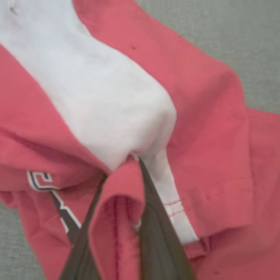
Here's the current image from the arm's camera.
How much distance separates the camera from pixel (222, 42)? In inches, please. 6.4 in
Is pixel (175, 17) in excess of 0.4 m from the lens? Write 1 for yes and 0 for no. 0
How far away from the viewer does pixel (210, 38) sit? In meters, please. 0.162 m
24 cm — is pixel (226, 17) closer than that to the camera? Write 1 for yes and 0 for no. 1
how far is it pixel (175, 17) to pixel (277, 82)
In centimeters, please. 9.9 cm
